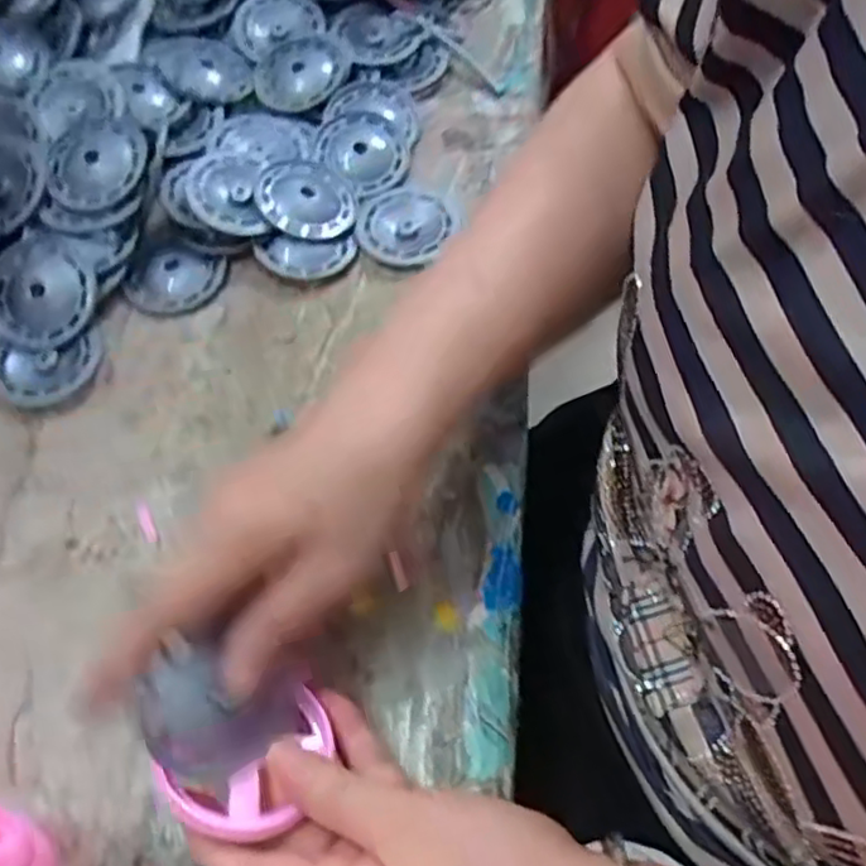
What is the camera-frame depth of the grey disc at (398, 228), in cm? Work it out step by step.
Edges: (356, 228), (452, 228)
True span across the line of sight ≈ 5.4 cm
Span in pixels = 452 - 356 = 96 px
Focal length ≈ 780 px
Depth = focal length × true span / span in pixels = 780 × 5.4 / 96 = 43.9 cm
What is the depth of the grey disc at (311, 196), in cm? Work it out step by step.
Edges: (254, 200), (356, 201)
True span across the line of sight ≈ 5.7 cm
Span in pixels = √((356 - 254)² + (201 - 200)²) = 102 px
Depth = focal length × true span / span in pixels = 780 × 5.7 / 102 = 43.6 cm
